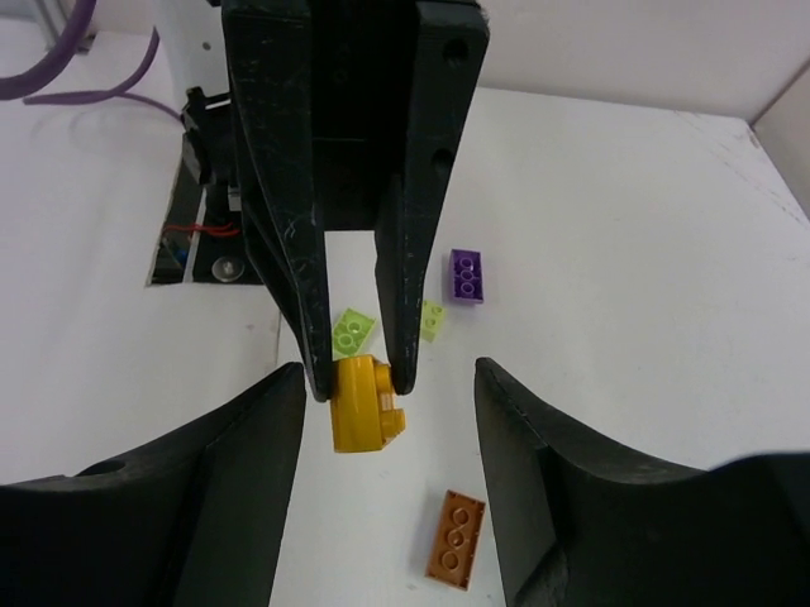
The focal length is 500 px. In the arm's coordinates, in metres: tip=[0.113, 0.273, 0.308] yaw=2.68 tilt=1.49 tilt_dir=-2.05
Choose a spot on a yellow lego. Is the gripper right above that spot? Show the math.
Yellow lego: pixel (367, 423)
Spot straight below the gripper: (378, 407)
Gap right in the picture ≈ -0.003 m
Gap up in the picture ≈ -0.005 m
Picture right, in the arm's axes = (cos(yaw), sin(yaw)) = (cos(2.68), sin(2.68)) = (-0.895, 0.445)
Picture up, in the arm's axes = (-sin(yaw), cos(yaw)) = (-0.445, -0.895)
Move = gap right × picture right + gap up × picture up = -0.003 × (-0.895, 0.445) + (-0.005) × (-0.445, -0.895) = (0.005, 0.003) m
Goal = tip + move = (0.113, 0.273) + (0.005, 0.003) = (0.118, 0.276) m
Length of the move = √(0.005² + 0.003²) = 0.006 m
Lined up (within 0.02 m)? 0.006 < 0.02, so yes
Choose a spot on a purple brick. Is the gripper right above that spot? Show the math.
Purple brick: pixel (465, 262)
Spot straight below the gripper: (378, 407)
Gap right in the picture ≈ 0.113 m
Gap up in the picture ≈ 0.272 m
Picture right, in the arm's axes = (cos(yaw), sin(yaw)) = (cos(2.68), sin(2.68)) = (-0.895, 0.445)
Picture up, in the arm's axes = (-sin(yaw), cos(yaw)) = (-0.445, -0.895)
Move = gap right × picture right + gap up × picture up = 0.113 × (-0.895, 0.445) + 0.272 × (-0.445, -0.895) = (-0.222, -0.193) m
Goal = tip + move = (0.113, 0.273) + (-0.222, -0.193) = (-0.109, 0.080) m
Length of the move = √((-0.222)² + (-0.193)²) = 0.294 m
Lined up (within 0.02 m)? 0.294 ≥ 0.02, so no
